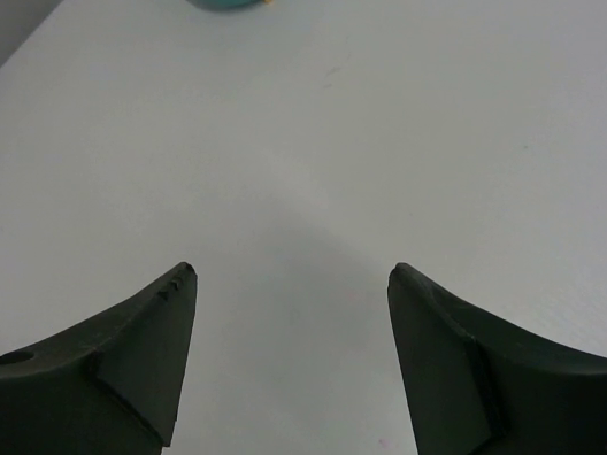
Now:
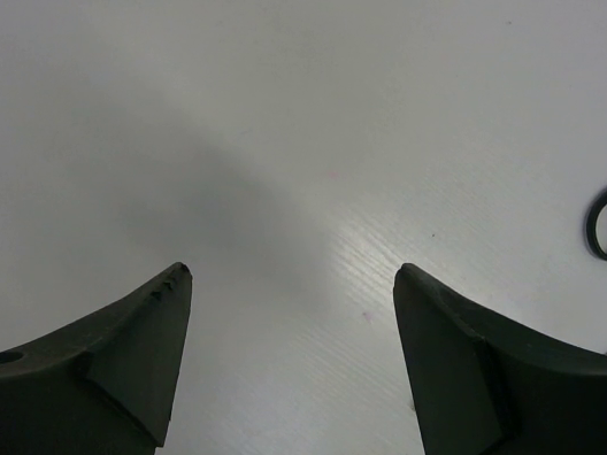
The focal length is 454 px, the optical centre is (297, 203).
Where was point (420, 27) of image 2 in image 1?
[435, 155]
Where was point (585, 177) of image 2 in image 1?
out of view
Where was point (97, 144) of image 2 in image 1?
[153, 262]
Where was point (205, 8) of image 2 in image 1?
[247, 149]
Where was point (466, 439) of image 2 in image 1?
on the gripper
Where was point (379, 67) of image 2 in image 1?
[397, 193]
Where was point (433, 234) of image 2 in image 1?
hidden
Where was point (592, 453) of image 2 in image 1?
on the gripper
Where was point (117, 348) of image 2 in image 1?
on the gripper
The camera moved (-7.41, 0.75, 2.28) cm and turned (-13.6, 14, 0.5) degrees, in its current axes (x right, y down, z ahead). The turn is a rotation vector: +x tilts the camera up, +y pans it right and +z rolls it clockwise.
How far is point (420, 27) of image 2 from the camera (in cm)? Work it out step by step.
Match in image 1: (435, 155)
Lens distortion: small
With the camera's turn undone = (435, 155) rotated by (13.6, -14, -0.5) degrees = (323, 44)
Parallax in x = 323 - 420 = -97 px
Pixels from centre = 323 - 297 = 26 px
Depth = (focal length · move right - pixels from centre · move ahead) / parallax = (454 · (-7.41) - 26 · 2.28) / (-97) = (-3364.14 - 59.28) / (-97) = -3423.42 / (-97) = 35.3 cm
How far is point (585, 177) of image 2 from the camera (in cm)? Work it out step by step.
Match in image 1: out of view, so can't triangulate
Estimated depth ≈ 34.5 cm
